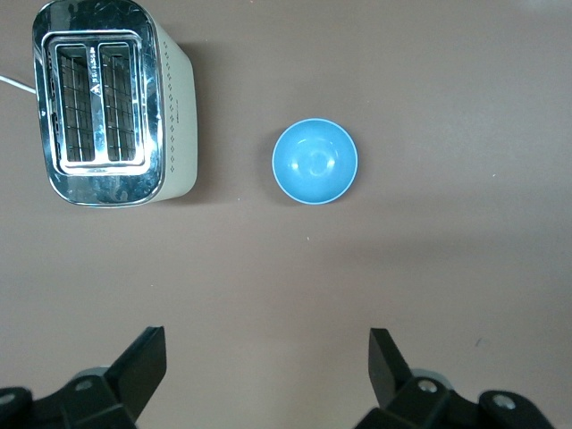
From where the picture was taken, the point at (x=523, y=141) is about 59 cm away.
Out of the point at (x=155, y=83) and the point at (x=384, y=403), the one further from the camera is the point at (x=155, y=83).
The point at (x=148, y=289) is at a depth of 63 cm.
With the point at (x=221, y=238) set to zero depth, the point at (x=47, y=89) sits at -20 cm.
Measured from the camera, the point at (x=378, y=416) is 9 cm away.
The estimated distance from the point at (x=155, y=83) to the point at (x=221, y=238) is 29 cm.
